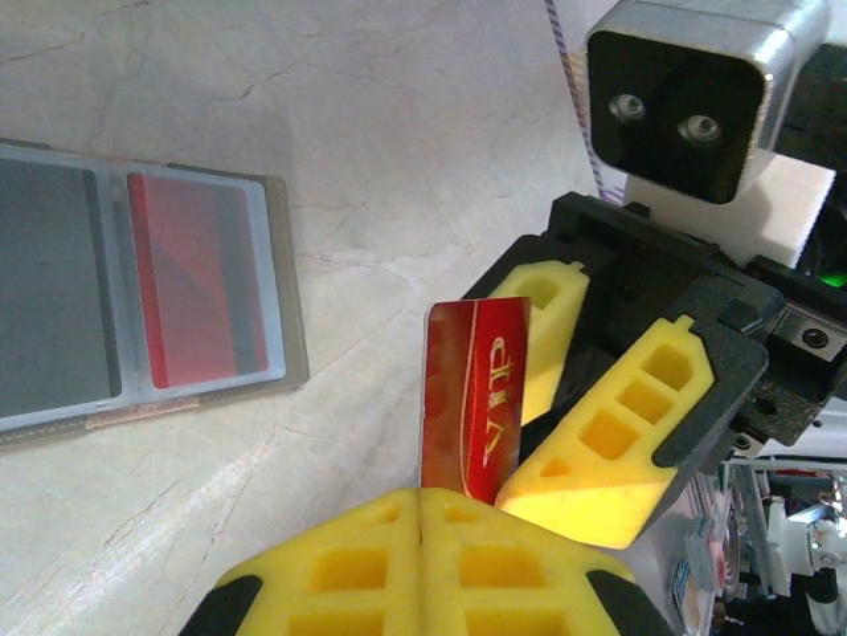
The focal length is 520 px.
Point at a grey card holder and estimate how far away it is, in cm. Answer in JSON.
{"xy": [285, 285], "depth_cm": 25.9}
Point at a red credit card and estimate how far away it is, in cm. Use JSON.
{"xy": [466, 399], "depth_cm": 10.4}
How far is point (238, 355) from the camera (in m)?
0.229
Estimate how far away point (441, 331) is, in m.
0.096
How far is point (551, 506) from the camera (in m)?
0.116
